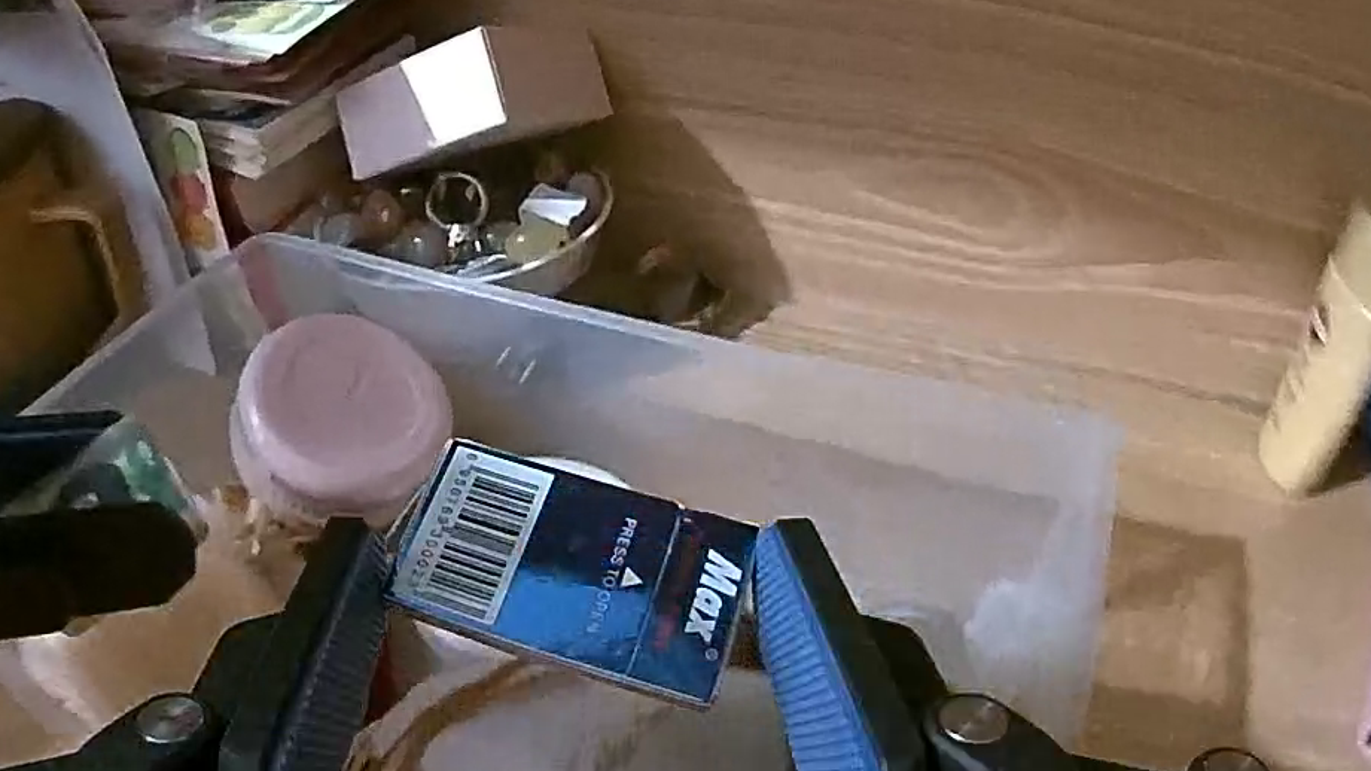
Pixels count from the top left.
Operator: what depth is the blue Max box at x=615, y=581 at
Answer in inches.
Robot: About 4.6 in from the camera.
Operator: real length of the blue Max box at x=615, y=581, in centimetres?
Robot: 4.6 cm.
